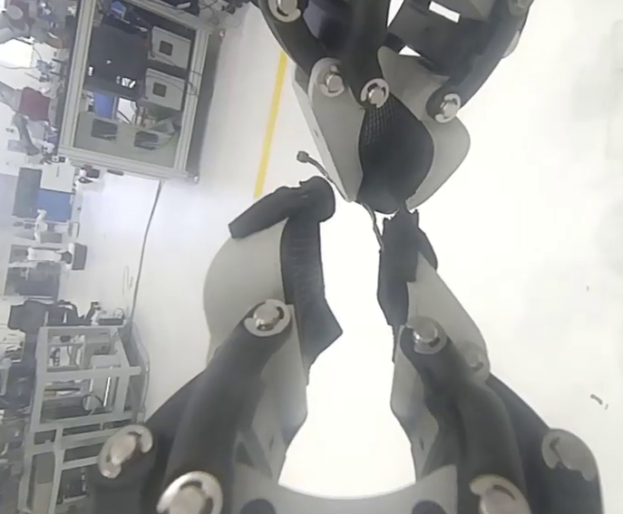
Measure the straight-line distance from the point at 427,143 to the point at 156,230.
(A) 4168 mm (B) 7758 mm (C) 14441 mm (D) 26879 mm
Answer: A
How far away from the viewer does the point at 156,230 sit?
(A) 4008 mm (B) 1885 mm (C) 2749 mm
Answer: A
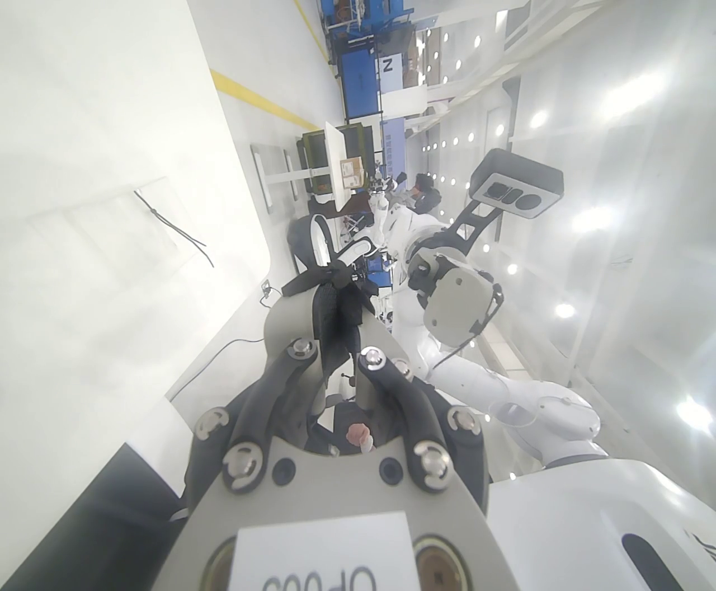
Measure the straight-line distance from the point at 356,31 to the point at 292,150.
(A) 2402 mm (B) 3488 mm
Answer: B
How far away from the viewer does the point at 226,270 sit?
(A) 451 mm (B) 99 mm (C) 272 mm (D) 164 mm
Answer: A
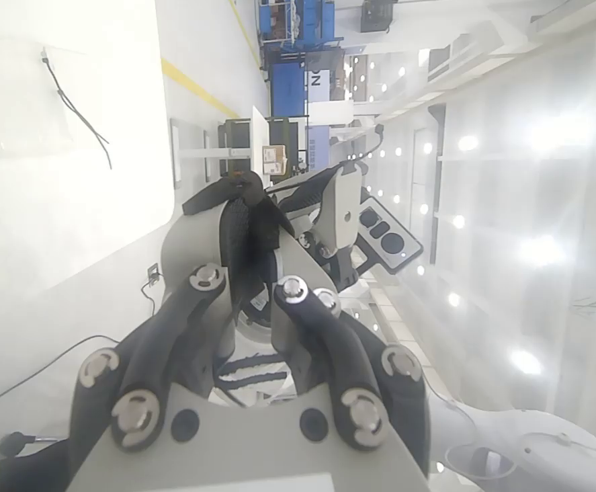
Measure the straight-line distance from the point at 93,85 to the point at 506,425.
(A) 453 mm (B) 680 mm (C) 201 mm (D) 302 mm
Answer: B
How far away from the viewer does the point at 436,256 sit?
(A) 6065 mm (B) 9423 mm
Answer: A
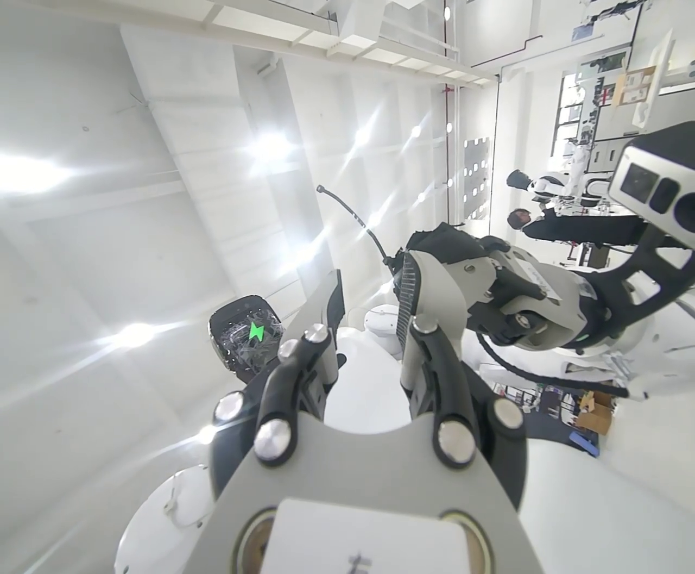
Measure the straight-line distance from the point at 592,168 to the point at 414,216.
(A) 4463 mm (B) 13779 mm (C) 7842 mm
Answer: A
How far away from the viewer does the point at 579,404 sit?
(A) 3726 mm (B) 2447 mm
Answer: A
